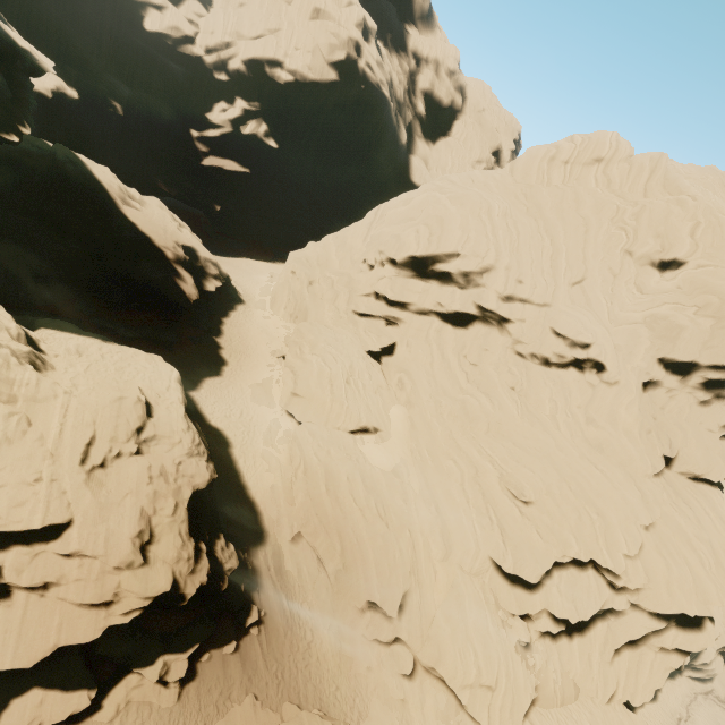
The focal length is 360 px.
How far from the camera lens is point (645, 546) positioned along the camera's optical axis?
2620 cm

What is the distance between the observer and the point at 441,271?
1375 inches

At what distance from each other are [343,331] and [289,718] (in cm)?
2891

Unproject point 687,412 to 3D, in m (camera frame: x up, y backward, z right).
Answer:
(-4.24, -30.52, 27.32)

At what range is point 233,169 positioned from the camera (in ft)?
192

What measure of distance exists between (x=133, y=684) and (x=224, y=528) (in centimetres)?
785

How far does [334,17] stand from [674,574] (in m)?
78.2

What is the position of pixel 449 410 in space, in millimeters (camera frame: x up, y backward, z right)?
(-4287, -32281, 7717)

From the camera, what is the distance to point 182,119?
178 ft

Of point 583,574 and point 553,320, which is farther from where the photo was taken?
point 553,320

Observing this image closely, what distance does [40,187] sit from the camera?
27.8m

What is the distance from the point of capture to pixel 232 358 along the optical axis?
3509 centimetres

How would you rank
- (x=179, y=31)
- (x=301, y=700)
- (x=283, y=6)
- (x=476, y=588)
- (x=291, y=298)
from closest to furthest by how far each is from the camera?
(x=301, y=700) < (x=476, y=588) < (x=291, y=298) < (x=179, y=31) < (x=283, y=6)

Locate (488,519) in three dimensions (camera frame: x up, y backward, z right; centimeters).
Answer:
(-1146, -2648, 923)

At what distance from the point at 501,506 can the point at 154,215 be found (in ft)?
133

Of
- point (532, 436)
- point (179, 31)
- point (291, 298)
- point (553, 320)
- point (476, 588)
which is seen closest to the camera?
point (476, 588)

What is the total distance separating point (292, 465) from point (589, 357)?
2655 cm

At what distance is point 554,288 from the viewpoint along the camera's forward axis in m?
33.3

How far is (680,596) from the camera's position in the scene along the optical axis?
24.9 meters

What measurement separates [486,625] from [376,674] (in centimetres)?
777

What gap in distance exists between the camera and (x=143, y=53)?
50.0 metres

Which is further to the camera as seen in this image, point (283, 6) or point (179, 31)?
point (283, 6)

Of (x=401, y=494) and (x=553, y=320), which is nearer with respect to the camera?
(x=401, y=494)
